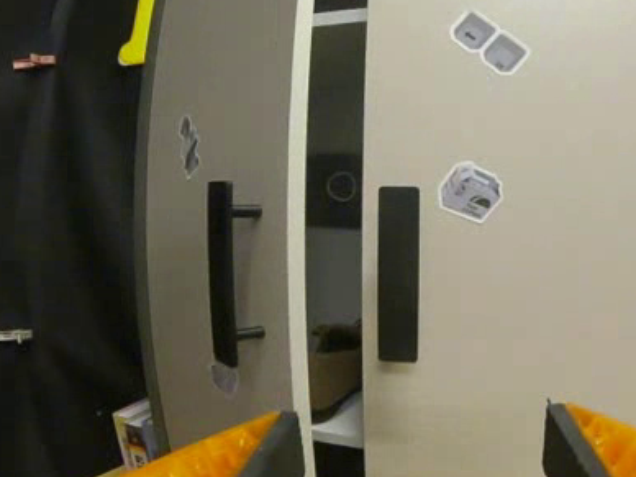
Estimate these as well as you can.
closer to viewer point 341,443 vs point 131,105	Point 341,443
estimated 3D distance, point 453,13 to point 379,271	21.0 cm
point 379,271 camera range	34.7 cm
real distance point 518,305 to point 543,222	6.7 cm
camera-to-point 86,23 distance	112.7 cm
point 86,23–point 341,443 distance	121.1 cm
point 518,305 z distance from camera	33.4 cm
